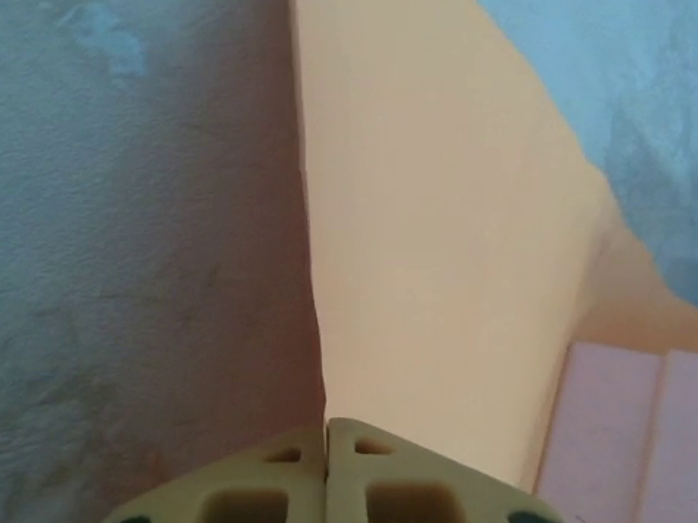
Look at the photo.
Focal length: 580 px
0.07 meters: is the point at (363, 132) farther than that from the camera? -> yes
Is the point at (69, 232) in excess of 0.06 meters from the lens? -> yes
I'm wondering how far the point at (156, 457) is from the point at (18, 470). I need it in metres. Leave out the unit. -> 0.026
